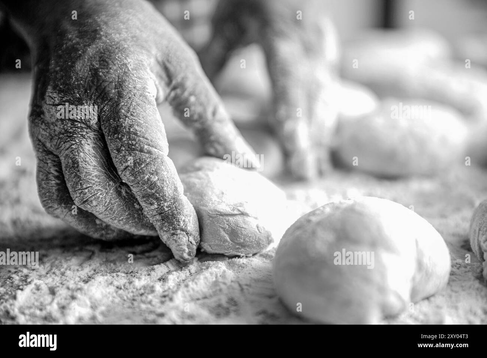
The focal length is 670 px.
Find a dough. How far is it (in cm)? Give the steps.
Pixel: (359, 284)
Endpoints: (274, 273), (448, 251)
Size in the image = sqrt((448 - 274)^2 + (273 - 251)^2) = 175 px
Real size ≈ 8.2 cm
Distance from the camera = focal length * real size / size in the image = 670 * 8.2 / 175 = 31.4 cm
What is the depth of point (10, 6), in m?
0.400
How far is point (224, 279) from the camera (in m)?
0.339
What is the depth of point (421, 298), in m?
0.322
